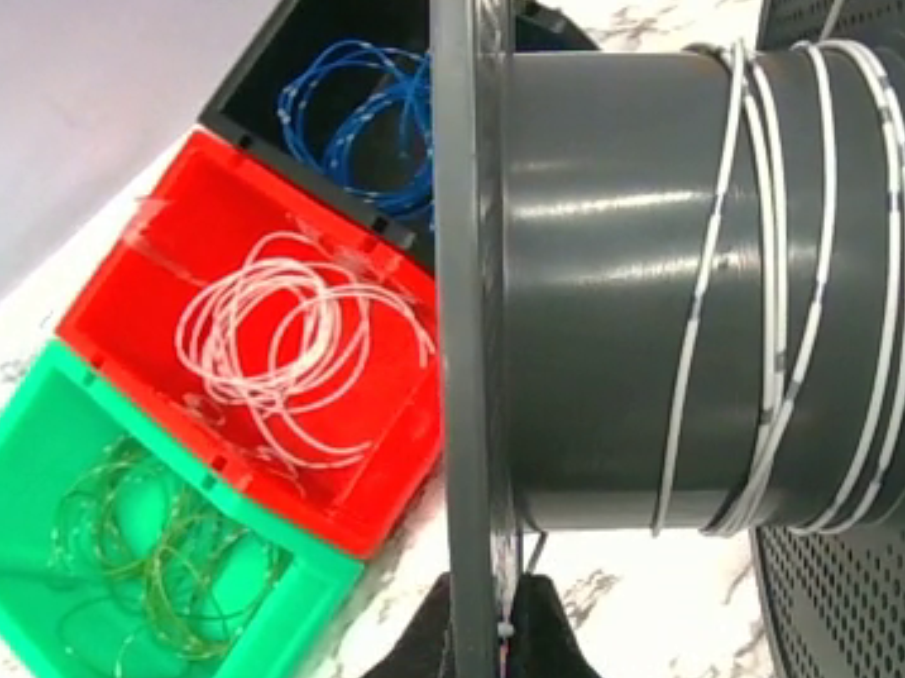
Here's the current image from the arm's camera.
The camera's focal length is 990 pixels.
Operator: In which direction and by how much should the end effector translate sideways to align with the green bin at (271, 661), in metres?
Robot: Roughly 0.115 m to the left for the green bin at (271, 661).
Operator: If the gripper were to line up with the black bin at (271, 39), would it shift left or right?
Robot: Going by the photo, left.
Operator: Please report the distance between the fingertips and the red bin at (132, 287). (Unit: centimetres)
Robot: Looks like 39.3 cm.
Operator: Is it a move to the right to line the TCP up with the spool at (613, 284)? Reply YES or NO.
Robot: YES.
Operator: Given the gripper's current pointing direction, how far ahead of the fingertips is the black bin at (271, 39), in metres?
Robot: Close to 0.373 m.
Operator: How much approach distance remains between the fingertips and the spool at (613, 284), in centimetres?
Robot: About 2.9 cm along the axis.
